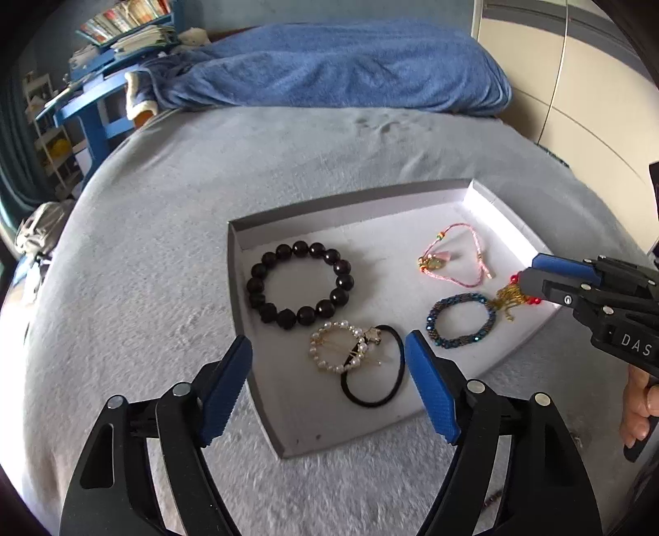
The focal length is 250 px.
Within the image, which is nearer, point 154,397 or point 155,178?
point 154,397

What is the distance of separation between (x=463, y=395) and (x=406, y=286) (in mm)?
146

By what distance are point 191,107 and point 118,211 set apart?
21.73 inches

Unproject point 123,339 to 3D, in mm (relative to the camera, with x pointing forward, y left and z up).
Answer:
(163, 181, -59)

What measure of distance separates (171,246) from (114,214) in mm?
163

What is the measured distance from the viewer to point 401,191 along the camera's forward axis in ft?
0.833

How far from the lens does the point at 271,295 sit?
0.659 feet

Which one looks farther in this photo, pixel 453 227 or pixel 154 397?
pixel 453 227

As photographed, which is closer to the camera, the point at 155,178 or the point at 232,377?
the point at 232,377

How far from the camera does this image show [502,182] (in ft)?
1.200

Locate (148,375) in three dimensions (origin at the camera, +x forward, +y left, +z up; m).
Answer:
(0.148, 0.141, -0.080)

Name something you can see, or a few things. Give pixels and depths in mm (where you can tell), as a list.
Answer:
- pink cord bracelet (474,235)
- grey bed cover (164,205): 287 mm
- dark bead bracelet (301,249)
- black hair tie (371,404)
- blue beaded bracelet (457,342)
- pearl ring clip (314,350)

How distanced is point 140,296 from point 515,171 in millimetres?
670

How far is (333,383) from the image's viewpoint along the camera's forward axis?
15.7 centimetres

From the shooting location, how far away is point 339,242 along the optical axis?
0.242 metres

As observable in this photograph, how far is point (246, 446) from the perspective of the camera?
0.417ft

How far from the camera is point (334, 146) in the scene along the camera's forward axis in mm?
394

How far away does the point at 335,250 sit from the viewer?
0.219 meters
